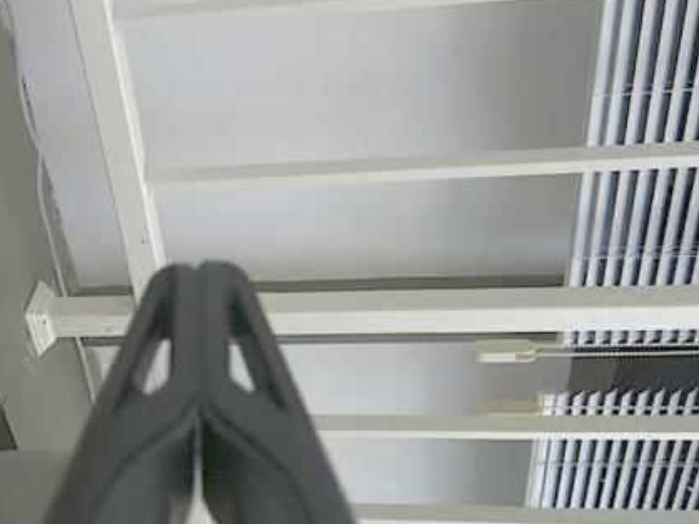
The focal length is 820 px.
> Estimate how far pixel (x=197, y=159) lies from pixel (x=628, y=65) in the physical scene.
51 cm
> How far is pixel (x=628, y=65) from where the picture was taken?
85 cm
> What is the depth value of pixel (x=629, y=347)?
110 cm
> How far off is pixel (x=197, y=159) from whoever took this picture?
106 cm
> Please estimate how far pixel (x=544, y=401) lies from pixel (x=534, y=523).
18 cm
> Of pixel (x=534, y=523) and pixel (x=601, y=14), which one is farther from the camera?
Pixel (x=534, y=523)
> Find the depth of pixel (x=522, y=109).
104 cm
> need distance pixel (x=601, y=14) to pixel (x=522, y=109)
18 cm
